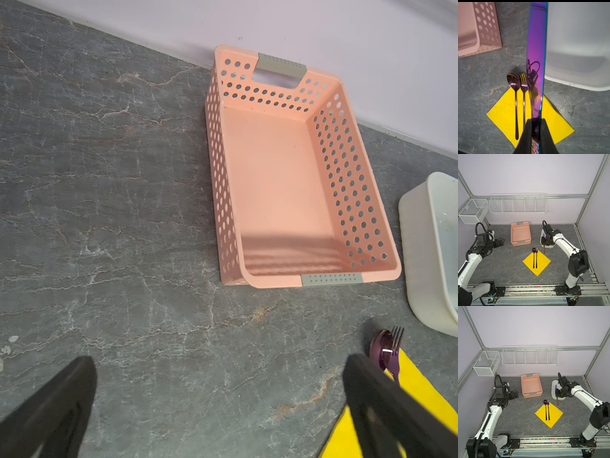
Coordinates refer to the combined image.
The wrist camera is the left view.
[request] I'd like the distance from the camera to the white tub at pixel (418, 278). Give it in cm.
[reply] 38.9 centimetres
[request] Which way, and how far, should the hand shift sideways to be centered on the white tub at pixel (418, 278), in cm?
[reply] 31.3 centimetres right
